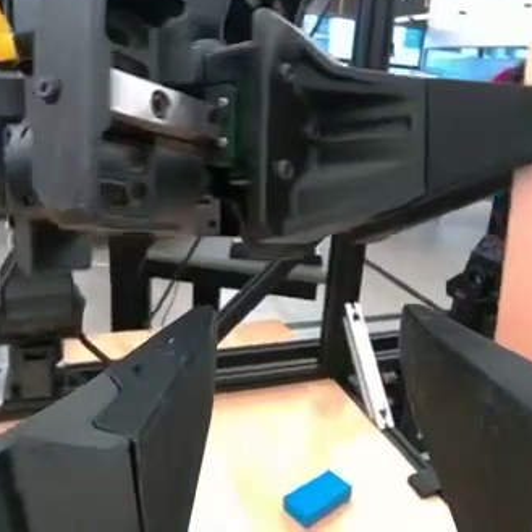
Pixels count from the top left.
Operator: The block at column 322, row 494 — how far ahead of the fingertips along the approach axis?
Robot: 26.8cm.
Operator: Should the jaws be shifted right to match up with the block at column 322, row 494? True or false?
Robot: True.
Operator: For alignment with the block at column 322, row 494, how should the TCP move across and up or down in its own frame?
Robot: Right by 4.8cm and down by 31.3cm.
